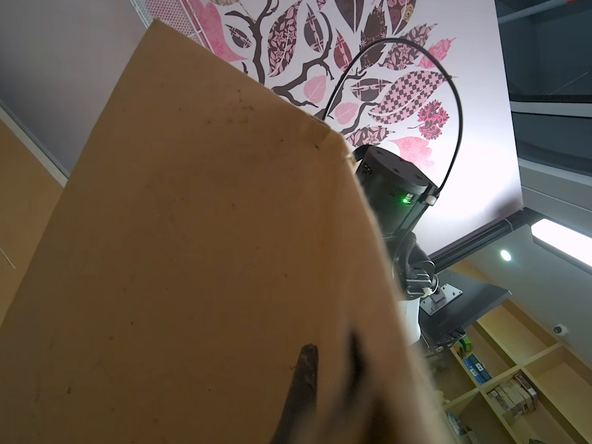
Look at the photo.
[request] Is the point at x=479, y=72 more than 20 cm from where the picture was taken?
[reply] Yes
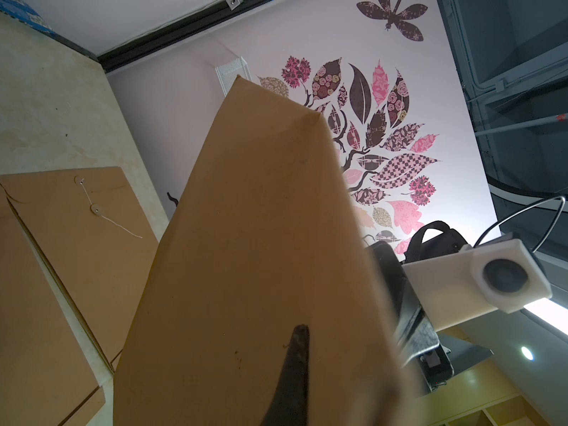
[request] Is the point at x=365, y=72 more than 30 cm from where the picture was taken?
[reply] Yes
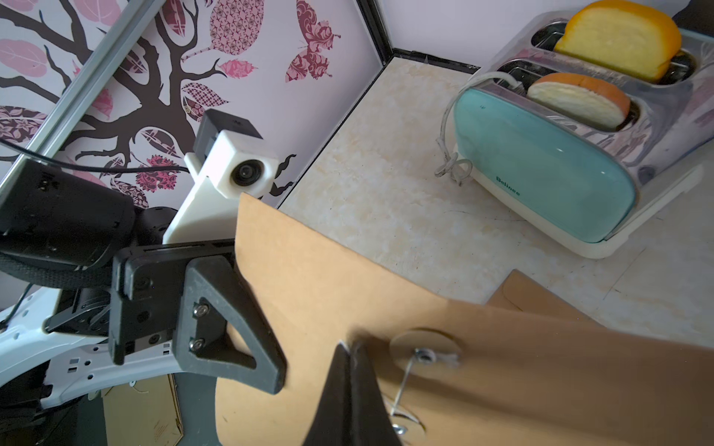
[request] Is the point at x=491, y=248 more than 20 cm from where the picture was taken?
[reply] Yes
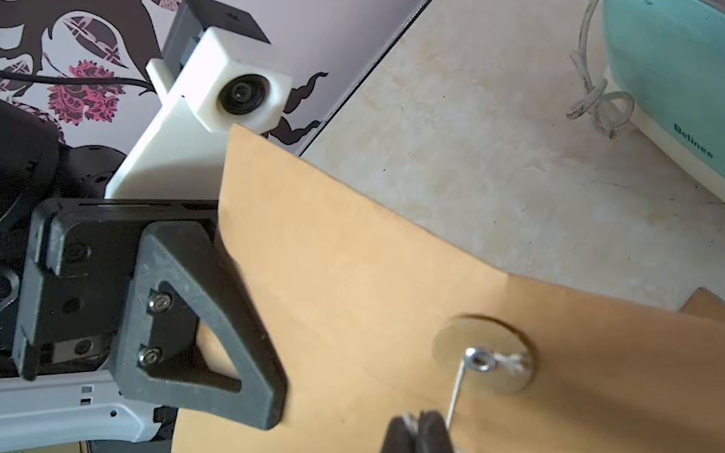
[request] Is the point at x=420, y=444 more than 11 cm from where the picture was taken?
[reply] No
